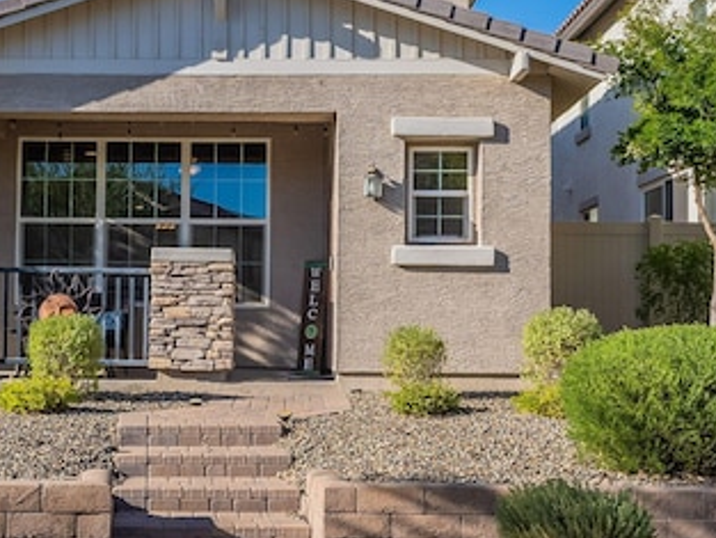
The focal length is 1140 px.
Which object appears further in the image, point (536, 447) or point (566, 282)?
point (566, 282)

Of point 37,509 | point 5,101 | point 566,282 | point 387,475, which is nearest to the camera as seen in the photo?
point 37,509

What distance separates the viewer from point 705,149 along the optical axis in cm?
1358

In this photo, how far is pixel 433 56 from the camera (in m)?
12.7

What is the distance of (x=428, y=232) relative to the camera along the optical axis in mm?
12978

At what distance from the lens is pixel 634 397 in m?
8.21

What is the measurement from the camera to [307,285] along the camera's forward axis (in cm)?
1375

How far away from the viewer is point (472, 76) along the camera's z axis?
1272 cm

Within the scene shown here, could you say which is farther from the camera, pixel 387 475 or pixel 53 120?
pixel 53 120

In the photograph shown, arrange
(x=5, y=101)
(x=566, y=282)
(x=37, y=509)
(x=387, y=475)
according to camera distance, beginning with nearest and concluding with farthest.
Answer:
(x=37, y=509) → (x=387, y=475) → (x=5, y=101) → (x=566, y=282)

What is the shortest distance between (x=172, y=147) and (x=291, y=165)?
153 cm

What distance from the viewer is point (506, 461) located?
884 centimetres

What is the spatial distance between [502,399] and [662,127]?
13.5ft

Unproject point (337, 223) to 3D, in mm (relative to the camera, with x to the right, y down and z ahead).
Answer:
(-228, -499, 12432)

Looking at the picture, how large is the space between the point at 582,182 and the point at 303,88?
11785mm

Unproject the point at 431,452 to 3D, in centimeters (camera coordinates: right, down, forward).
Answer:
(56, 143, 911)

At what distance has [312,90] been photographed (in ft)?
41.2

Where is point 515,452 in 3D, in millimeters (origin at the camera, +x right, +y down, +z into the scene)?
(1209, 1417, 9130)

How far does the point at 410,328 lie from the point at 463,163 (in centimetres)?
239

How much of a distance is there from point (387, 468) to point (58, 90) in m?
6.13

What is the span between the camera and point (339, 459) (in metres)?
8.93

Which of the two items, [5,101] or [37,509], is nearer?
[37,509]

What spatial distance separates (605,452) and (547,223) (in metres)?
4.61
